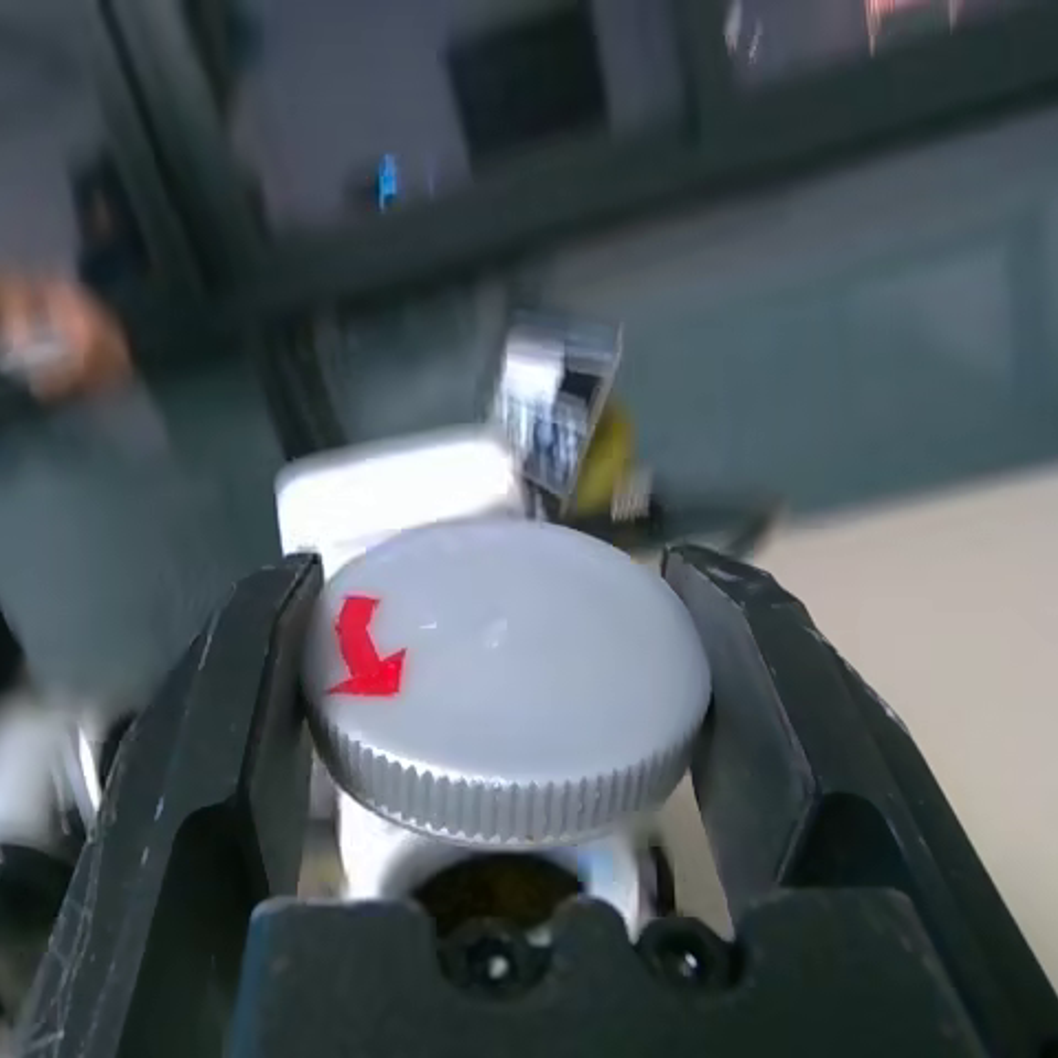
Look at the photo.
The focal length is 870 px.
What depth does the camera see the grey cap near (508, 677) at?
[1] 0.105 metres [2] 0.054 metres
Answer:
1
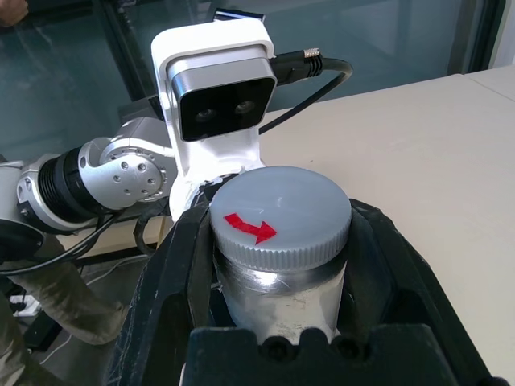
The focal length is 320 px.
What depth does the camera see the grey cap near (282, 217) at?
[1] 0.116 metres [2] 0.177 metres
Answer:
1
